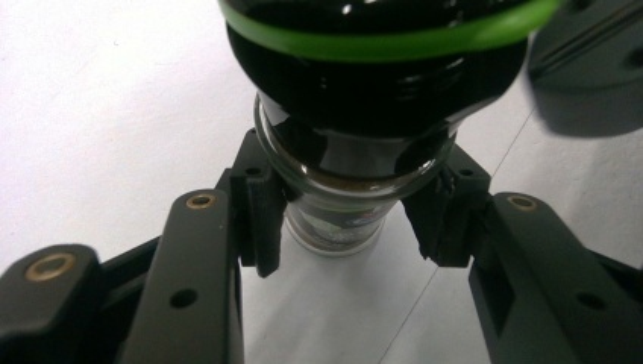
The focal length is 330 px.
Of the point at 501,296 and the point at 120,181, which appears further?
the point at 120,181

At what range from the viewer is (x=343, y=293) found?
0.421ft

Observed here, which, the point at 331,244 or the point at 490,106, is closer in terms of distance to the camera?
the point at 331,244

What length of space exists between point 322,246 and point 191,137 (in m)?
0.084

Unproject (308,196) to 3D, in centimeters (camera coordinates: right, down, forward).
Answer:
(-0.3, 0.3, 6.5)

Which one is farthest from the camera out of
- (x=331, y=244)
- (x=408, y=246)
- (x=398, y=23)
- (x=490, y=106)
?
(x=490, y=106)

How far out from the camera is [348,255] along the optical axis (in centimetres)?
13.3

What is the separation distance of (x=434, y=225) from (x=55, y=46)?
0.208 meters

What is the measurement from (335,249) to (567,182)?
112 millimetres

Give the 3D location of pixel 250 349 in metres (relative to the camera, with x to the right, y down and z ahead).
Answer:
(-0.026, 0.061, 0.120)

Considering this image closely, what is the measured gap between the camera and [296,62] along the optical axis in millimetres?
35

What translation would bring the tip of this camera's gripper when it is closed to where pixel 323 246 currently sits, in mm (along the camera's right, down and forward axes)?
(-4, 26, 4)

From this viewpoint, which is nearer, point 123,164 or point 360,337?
point 360,337

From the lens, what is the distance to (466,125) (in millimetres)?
158

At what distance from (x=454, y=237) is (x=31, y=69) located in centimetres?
21.1

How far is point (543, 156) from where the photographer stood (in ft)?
0.501

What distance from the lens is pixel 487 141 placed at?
0.508ft

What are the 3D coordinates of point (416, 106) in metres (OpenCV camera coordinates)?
(0.010, -0.008, 0.036)

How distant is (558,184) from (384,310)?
99mm

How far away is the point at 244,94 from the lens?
162mm

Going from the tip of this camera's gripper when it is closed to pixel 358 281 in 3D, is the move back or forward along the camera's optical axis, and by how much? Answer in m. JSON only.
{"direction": "forward", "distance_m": 0.023}

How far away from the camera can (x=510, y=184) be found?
0.147 m

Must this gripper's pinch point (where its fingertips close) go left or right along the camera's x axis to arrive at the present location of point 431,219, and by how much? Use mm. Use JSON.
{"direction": "right", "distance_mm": 18}

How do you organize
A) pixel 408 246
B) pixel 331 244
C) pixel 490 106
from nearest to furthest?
pixel 331 244
pixel 408 246
pixel 490 106

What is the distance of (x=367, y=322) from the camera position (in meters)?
0.125

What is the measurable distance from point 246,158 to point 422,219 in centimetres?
4.1

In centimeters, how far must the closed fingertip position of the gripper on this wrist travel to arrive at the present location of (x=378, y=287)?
5.4
